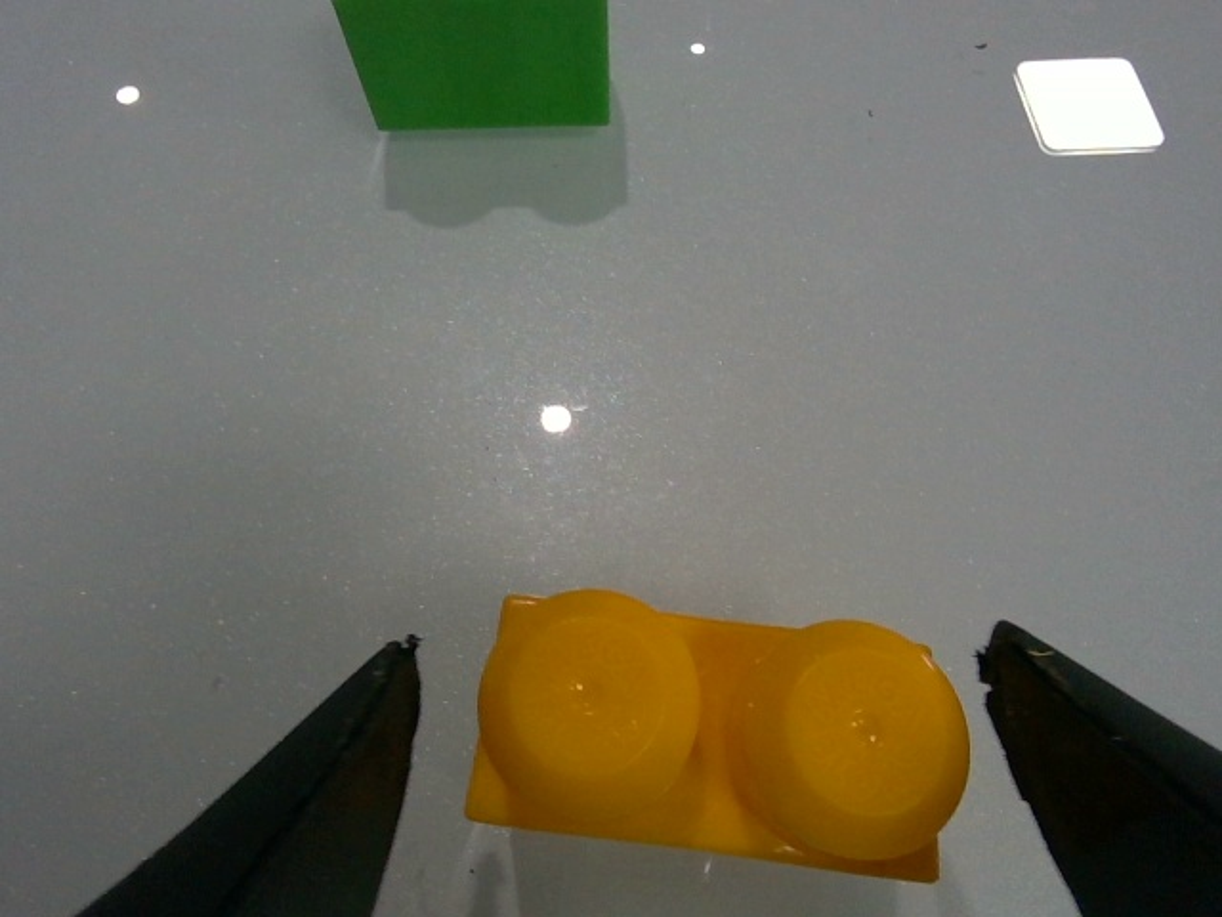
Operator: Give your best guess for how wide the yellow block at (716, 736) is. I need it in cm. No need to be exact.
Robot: 3
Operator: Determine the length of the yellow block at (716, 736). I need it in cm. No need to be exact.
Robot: 6
